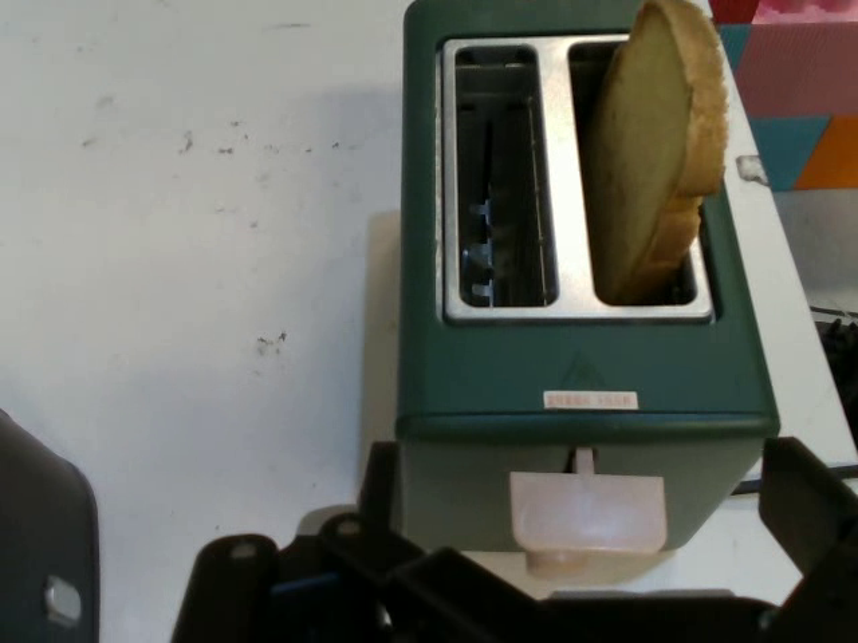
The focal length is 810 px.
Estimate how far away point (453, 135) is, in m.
0.33
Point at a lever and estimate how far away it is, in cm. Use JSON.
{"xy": [589, 512], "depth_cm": 26.7}
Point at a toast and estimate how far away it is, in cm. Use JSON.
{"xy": [650, 149], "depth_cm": 30.0}
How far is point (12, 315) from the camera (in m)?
0.48
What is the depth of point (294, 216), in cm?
51.4
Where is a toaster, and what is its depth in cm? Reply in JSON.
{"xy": [577, 377], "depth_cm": 27.1}
